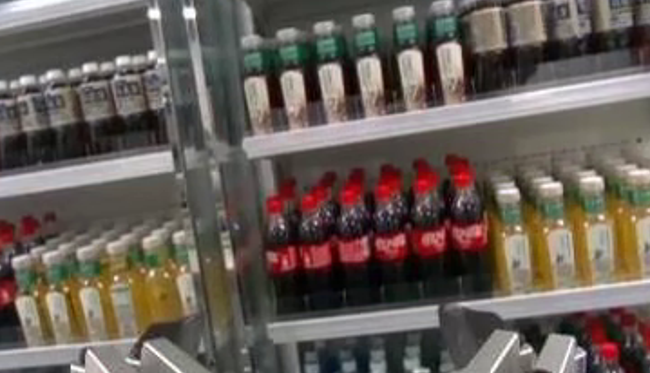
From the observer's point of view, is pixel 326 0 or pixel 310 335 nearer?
pixel 310 335

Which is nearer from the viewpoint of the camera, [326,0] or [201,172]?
[201,172]

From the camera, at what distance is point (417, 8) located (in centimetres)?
139.3

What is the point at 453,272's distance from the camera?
1112mm

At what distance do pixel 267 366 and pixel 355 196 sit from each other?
14.17 inches

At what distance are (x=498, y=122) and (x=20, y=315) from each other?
3.703 feet

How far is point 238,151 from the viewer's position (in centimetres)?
111.5

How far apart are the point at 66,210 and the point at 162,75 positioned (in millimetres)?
673

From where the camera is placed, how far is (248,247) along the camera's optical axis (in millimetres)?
1123

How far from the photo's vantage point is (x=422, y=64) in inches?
44.02

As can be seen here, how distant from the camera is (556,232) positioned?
1048 mm

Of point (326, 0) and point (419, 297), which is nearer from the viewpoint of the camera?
point (419, 297)

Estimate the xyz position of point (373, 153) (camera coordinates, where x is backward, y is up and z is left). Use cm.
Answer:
(-140.7, 7.9, -11.4)

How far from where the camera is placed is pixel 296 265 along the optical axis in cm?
113.2

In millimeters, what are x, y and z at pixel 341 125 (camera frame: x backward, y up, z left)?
(-1098, 111, -29)

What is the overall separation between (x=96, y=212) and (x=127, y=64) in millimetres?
483

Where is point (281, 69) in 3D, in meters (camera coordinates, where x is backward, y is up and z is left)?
(-1.154, 0.227, 0.086)

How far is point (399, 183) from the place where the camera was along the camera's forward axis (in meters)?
1.137

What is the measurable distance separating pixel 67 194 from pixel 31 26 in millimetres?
457

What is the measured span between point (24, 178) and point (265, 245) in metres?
0.509

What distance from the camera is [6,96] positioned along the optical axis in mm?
1224
